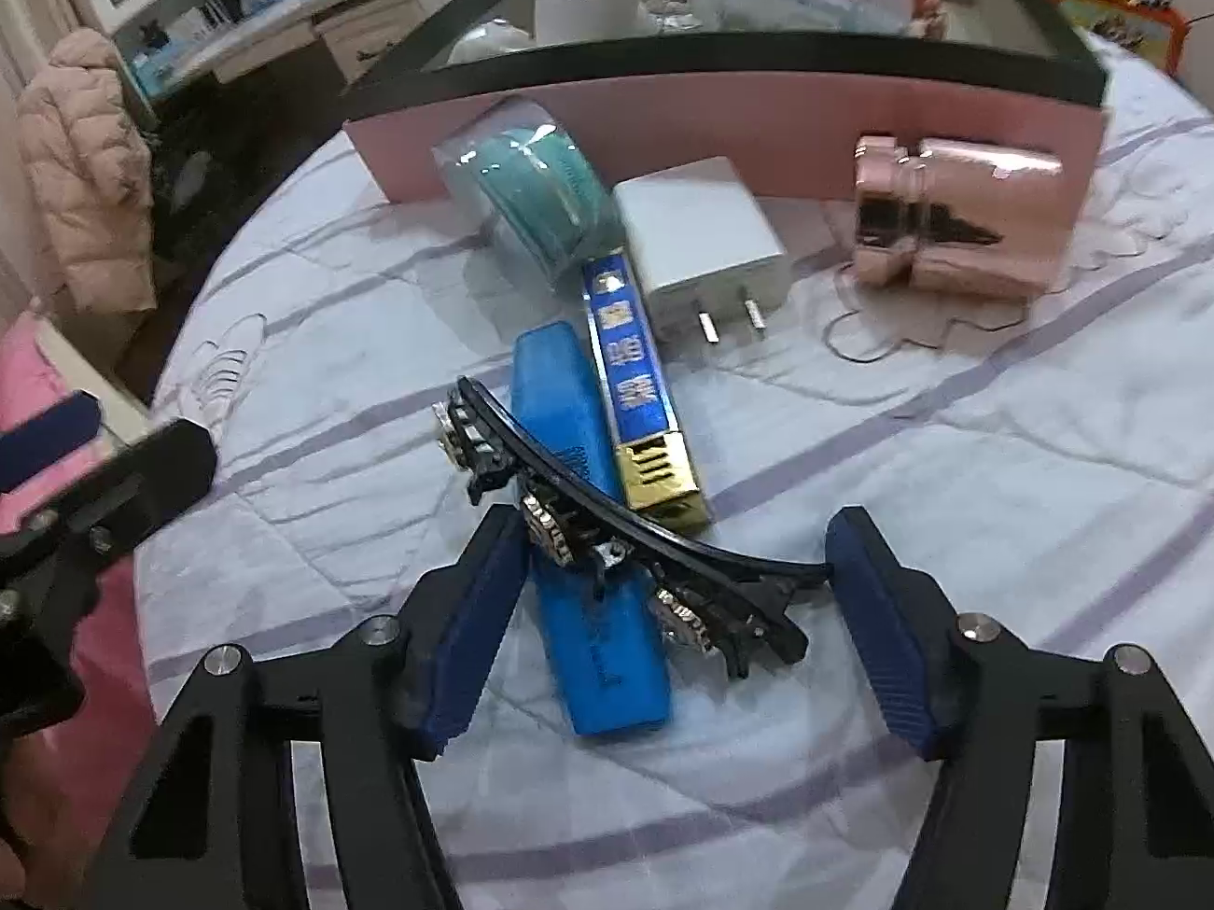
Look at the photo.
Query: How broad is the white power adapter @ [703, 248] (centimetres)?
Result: 3.8 cm
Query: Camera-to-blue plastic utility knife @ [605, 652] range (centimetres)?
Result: 10.2 cm
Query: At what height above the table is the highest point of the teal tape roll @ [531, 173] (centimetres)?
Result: 4.5 cm
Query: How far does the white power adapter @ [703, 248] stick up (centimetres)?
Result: 1.8 cm
